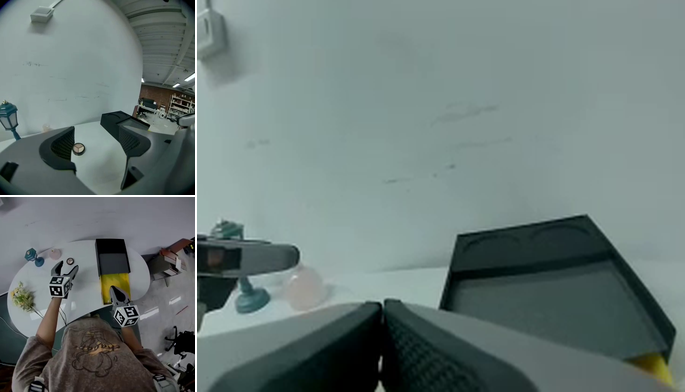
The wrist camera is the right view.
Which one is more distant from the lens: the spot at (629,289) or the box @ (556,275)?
The box @ (556,275)
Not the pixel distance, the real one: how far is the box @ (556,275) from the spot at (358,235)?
36.1 centimetres
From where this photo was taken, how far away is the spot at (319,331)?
7.9 centimetres
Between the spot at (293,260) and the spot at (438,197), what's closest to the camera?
The spot at (293,260)
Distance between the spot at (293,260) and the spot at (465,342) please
24.5 centimetres
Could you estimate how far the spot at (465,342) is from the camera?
8.1 centimetres
